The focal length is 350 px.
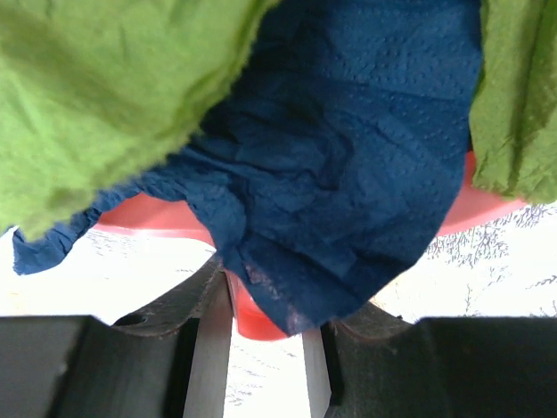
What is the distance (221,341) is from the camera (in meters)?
0.103

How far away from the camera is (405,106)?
69mm

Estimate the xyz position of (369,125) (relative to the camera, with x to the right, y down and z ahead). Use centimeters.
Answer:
(1.8, -1.7, 7.0)

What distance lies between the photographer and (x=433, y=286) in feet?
0.700

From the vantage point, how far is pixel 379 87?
0.070 meters

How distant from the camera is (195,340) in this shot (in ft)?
0.225

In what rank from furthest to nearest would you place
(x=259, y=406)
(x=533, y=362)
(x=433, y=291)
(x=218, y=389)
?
(x=259, y=406) > (x=433, y=291) > (x=218, y=389) > (x=533, y=362)

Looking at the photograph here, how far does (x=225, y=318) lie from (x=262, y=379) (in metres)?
0.179

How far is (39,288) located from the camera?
0.236 meters

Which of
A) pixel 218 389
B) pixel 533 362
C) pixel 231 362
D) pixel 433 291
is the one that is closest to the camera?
pixel 533 362

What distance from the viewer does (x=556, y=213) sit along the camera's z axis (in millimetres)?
186

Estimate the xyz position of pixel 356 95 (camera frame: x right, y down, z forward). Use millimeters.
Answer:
(16, -23, 71)

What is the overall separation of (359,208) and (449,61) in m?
0.032

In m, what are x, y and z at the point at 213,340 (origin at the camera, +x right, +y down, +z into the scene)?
(-0.017, 0.034, 0.090)

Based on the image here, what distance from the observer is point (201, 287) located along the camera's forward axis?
9.7cm

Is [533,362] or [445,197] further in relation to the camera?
[445,197]

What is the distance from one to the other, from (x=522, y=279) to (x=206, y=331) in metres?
0.206

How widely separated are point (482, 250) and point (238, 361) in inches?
7.11

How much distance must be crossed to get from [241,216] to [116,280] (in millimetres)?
189

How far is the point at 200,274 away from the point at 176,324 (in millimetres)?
40

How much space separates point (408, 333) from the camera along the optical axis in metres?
0.038

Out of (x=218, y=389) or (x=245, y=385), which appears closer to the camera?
(x=218, y=389)

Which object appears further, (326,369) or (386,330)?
(326,369)
